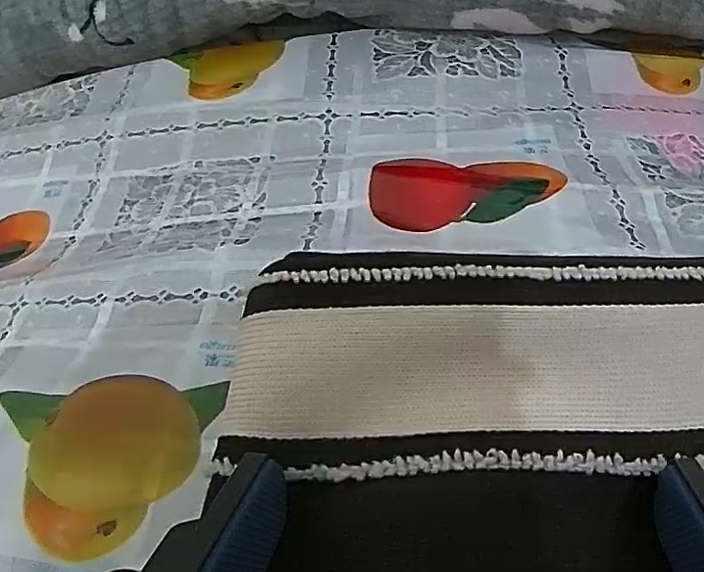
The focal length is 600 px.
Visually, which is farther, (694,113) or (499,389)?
(694,113)

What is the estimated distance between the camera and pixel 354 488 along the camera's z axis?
11.5 centimetres

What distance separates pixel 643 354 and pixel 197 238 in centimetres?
18.1

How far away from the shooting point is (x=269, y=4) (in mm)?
302

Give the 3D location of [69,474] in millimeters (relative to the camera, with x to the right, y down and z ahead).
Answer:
(-85, 53, 158)

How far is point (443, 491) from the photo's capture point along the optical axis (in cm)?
11.1

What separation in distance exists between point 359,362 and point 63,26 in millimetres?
338

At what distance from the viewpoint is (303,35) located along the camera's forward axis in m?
0.32

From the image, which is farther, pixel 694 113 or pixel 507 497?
pixel 694 113

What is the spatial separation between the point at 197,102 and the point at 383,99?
9.9cm

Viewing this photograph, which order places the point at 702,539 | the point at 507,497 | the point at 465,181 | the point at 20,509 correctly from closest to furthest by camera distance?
the point at 702,539 < the point at 507,497 < the point at 20,509 < the point at 465,181

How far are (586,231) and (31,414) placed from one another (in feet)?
0.68

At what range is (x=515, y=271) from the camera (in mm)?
127

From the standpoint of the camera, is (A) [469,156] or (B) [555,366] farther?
(A) [469,156]

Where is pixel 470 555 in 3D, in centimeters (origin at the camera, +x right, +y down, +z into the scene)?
(2.1, 5.0, 10.3)

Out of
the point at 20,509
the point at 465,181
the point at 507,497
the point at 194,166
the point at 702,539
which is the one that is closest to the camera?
the point at 702,539

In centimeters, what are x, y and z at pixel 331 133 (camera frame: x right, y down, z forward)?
(-1.1, -7.1, 27.8)

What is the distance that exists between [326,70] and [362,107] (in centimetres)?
3.7

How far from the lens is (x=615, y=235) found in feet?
0.69

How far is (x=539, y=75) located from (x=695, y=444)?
23.4cm

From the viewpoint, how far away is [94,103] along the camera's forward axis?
12.59 inches

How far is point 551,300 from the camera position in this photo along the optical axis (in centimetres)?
12.3

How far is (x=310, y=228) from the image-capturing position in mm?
237
